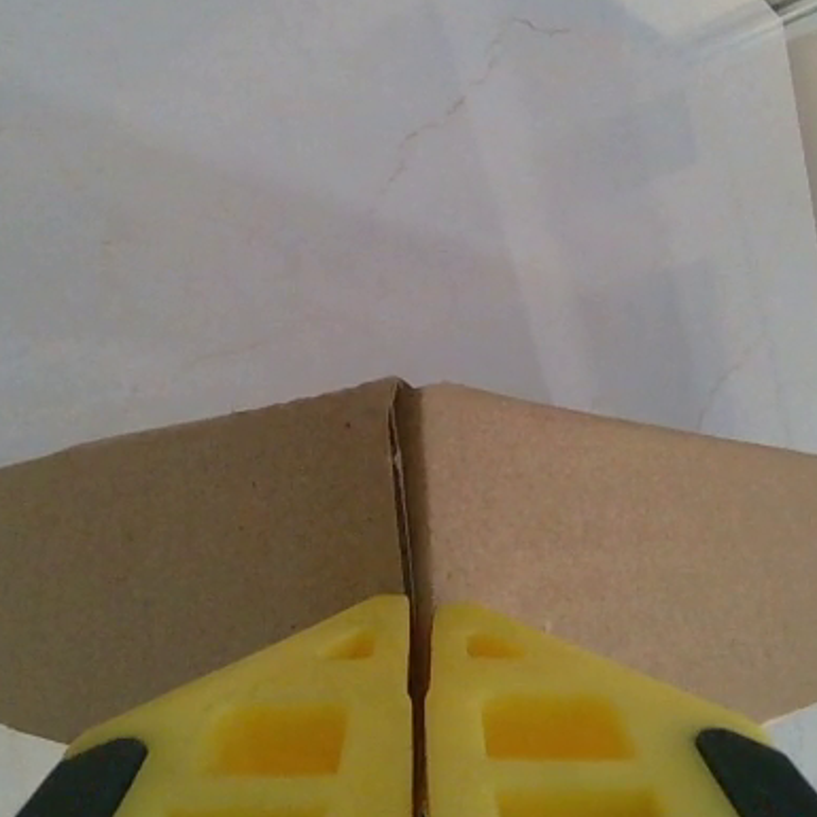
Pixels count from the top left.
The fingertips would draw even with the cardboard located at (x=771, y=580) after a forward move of 5.5 centimetres.
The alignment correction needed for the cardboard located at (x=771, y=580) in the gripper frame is 6.8 centimetres right and 3.9 centimetres down.
